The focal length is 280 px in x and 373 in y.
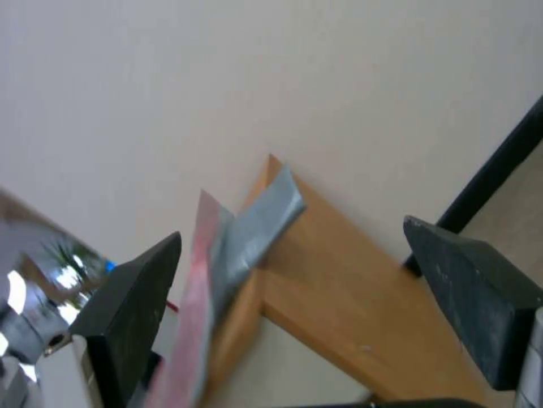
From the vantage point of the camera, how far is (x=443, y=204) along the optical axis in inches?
26.36

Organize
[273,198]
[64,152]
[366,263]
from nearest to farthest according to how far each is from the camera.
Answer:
[273,198] < [366,263] < [64,152]

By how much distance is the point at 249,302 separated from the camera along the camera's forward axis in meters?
0.290

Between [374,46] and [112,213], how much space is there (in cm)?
66.9

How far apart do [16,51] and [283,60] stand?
54.5 cm

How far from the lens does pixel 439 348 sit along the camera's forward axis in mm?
452

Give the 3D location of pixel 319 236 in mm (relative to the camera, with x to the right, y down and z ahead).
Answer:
(82, 38, 464)

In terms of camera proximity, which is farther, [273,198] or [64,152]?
[64,152]

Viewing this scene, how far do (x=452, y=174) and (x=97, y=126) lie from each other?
0.825m

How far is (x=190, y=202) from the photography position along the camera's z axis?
2.195 feet

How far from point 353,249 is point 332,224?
0.175 ft

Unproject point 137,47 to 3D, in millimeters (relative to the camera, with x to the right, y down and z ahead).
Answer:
(-273, -241, 557)

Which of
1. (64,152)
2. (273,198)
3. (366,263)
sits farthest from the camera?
(64,152)

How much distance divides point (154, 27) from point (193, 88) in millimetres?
113

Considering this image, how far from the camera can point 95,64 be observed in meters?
0.567

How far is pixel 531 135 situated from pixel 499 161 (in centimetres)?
6.6

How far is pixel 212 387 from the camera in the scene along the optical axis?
321mm

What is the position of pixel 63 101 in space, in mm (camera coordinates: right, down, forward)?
(-452, -169, 592)

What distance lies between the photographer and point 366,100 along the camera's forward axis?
0.592m

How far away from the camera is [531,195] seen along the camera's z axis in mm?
528

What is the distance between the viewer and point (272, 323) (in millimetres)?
298
